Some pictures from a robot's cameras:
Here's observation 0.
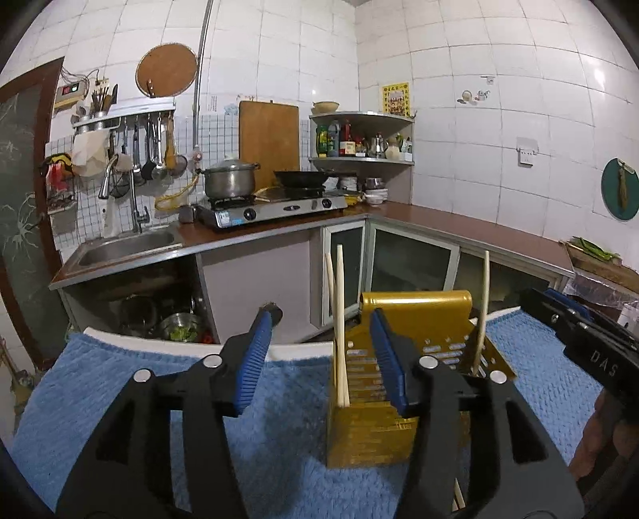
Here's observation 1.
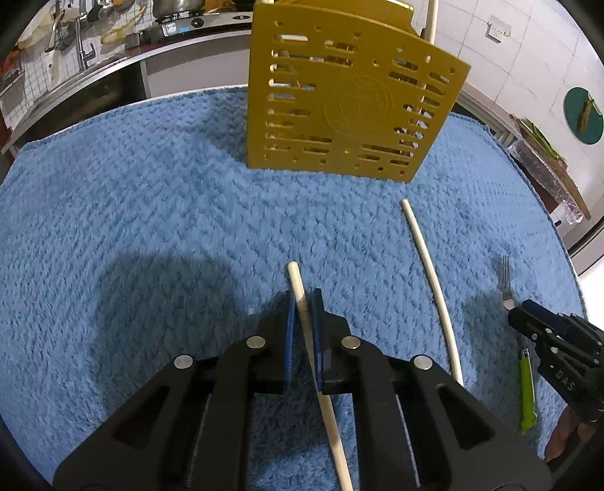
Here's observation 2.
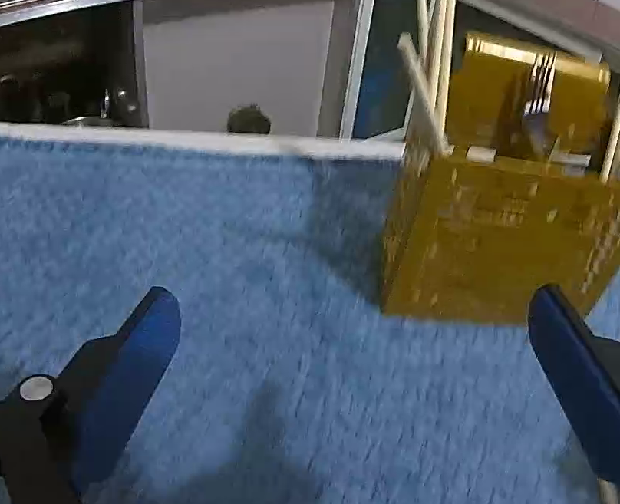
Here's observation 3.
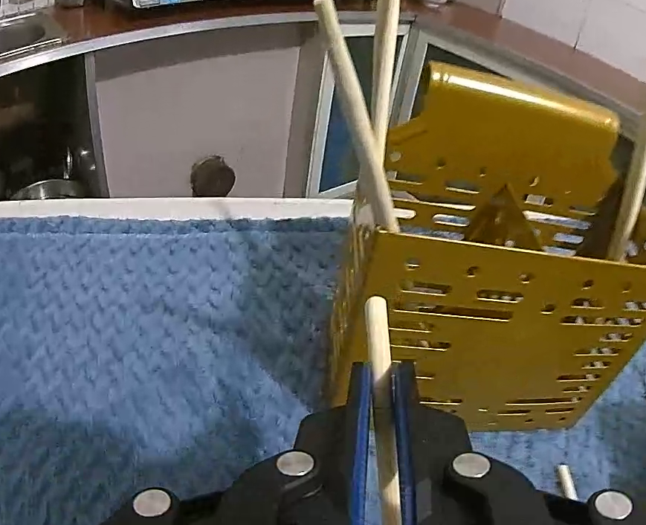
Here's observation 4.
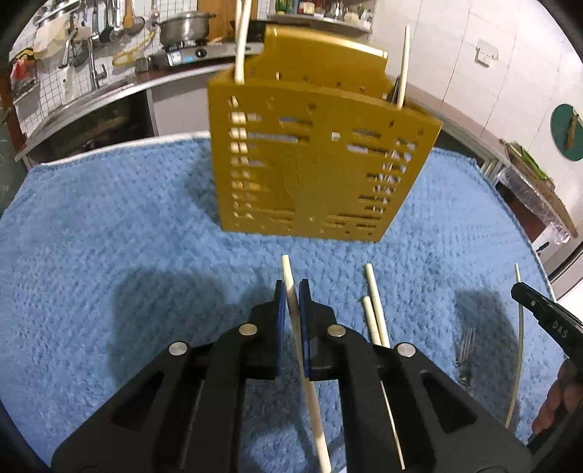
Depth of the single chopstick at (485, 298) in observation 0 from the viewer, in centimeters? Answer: Looks like 19 cm.
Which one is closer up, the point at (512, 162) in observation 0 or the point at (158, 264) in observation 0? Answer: Should be the point at (158, 264) in observation 0.
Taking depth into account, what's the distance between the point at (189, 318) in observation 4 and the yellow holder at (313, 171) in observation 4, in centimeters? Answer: 14 cm
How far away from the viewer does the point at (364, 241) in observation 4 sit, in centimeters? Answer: It's 21 cm away.
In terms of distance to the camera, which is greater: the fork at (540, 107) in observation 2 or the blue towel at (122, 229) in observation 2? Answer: The blue towel is farther.
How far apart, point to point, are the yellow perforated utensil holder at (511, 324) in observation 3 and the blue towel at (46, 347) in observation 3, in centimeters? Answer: Straight line: 25 cm.
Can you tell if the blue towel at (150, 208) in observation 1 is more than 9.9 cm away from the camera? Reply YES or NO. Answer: YES
